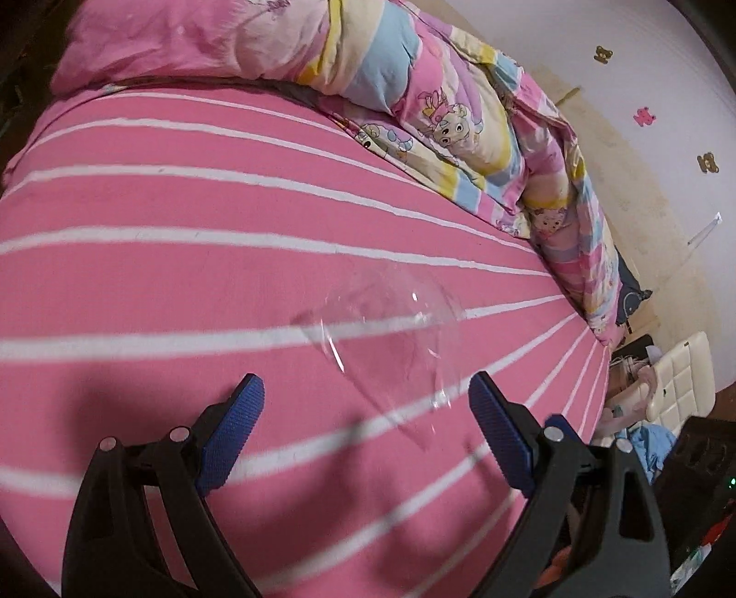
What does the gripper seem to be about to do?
Pick up the clear plastic item
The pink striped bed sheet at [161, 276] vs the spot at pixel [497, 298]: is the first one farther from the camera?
No
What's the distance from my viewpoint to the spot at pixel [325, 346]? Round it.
Approximately 17 cm
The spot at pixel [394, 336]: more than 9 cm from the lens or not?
Yes
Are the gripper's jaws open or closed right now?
Open
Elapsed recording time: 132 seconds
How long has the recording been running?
132 seconds
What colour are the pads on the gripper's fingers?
The pads on the gripper's fingers are blue.
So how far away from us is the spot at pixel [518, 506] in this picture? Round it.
Approximately 20 cm
